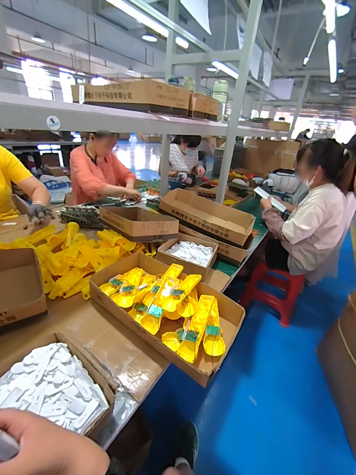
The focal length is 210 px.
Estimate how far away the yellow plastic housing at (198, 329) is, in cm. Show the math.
Endpoints: (206, 295), (185, 361)
Real span ≈ 17.4 cm
Span in the image = √((206 - 185)² + (361 - 295)²) = 69 px
Depth = focal length · real span / span in the image = 210 · 17.4 / 69 = 53.0 cm
